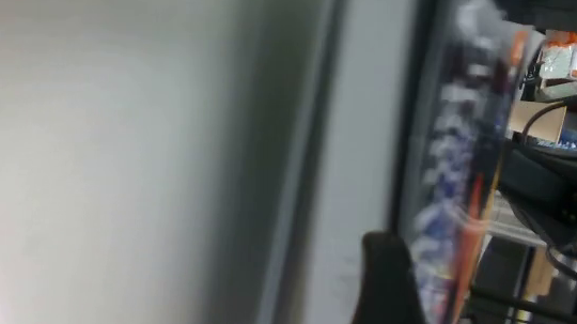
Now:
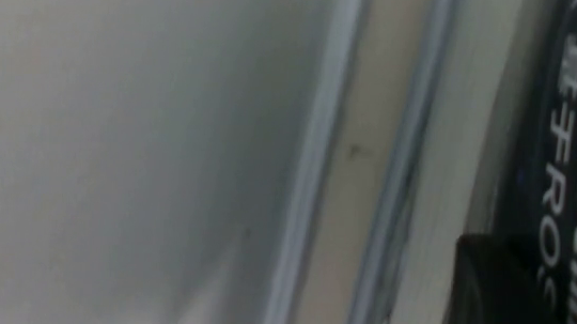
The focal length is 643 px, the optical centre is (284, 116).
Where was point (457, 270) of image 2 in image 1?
on the gripper
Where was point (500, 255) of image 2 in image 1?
on the gripper
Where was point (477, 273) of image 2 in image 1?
on the gripper
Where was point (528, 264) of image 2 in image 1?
on the gripper
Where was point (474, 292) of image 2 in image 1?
on the gripper
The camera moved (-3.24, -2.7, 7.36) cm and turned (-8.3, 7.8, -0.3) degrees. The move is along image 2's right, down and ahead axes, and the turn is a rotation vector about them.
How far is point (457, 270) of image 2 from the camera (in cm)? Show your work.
Match in image 1: it moves with the camera, so can't triangulate
Depth by eye: about 11.0 cm
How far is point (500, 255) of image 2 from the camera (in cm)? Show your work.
Match in image 1: it moves with the camera, so can't triangulate
Depth by eye: about 10.0 cm
